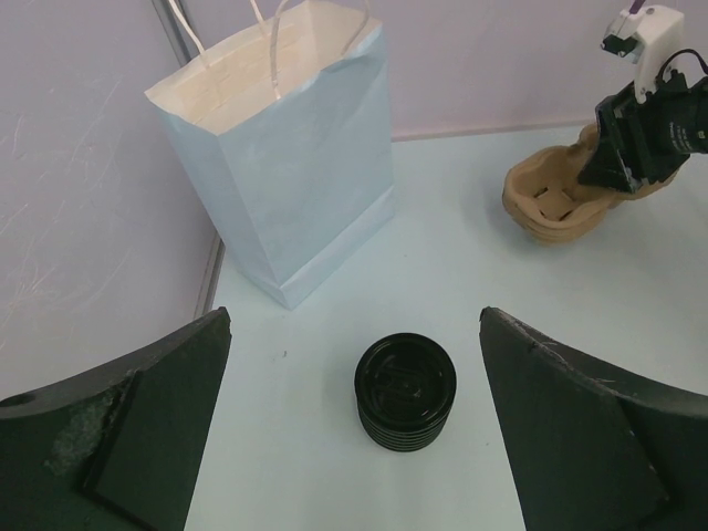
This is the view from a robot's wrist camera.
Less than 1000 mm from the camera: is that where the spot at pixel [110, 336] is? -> yes
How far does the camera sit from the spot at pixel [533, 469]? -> Roughly 10.5 cm.
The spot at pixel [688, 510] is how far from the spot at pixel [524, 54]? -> Looks like 69.5 cm.
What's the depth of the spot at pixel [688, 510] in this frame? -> Roughly 6.1 cm from the viewpoint.
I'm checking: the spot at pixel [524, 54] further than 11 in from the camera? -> yes
